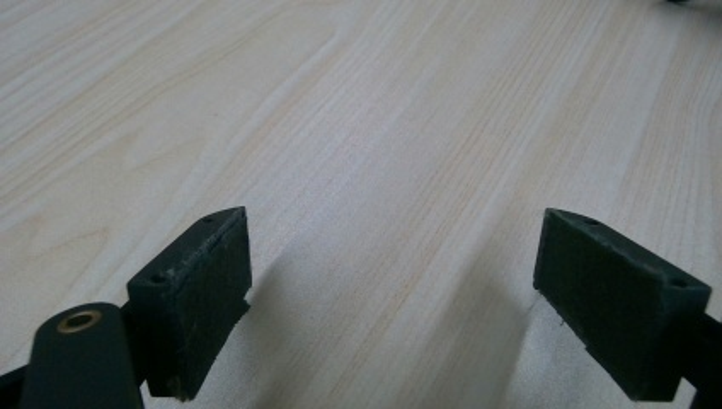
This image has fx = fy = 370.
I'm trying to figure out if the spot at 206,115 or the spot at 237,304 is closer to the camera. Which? spot at 237,304
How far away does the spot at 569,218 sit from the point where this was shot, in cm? 8.4
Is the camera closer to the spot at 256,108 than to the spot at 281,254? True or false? False
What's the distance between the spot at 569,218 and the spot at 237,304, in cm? 8.2
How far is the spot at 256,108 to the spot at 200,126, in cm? 2.1
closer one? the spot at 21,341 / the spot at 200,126 spot at 21,341
